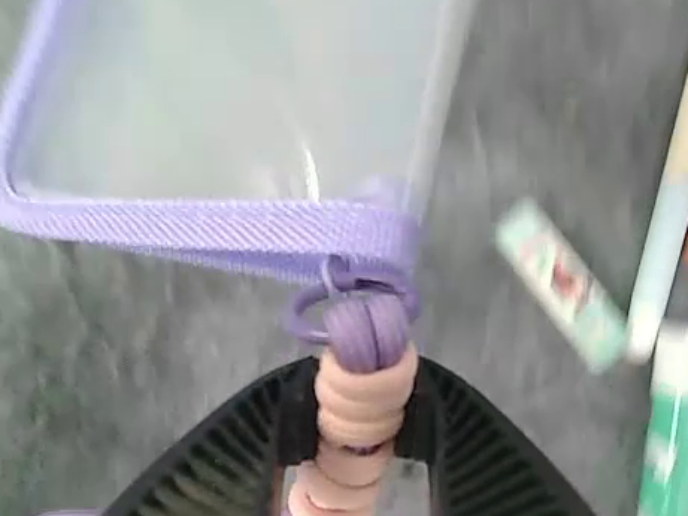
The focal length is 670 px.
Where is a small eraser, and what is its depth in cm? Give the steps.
Location: (538, 252)
Edges: (509, 213), (618, 358)
Size in pixels = √((618 - 509)² + (358 - 213)²) = 181 px
Physical size ≈ 6.9 cm
Distance = focal length · physical size / size in pixels = 670 · 6.9 / 181 = 25.5 cm
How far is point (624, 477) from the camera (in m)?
0.258
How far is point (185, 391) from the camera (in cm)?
25.9
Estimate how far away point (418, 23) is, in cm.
24.5
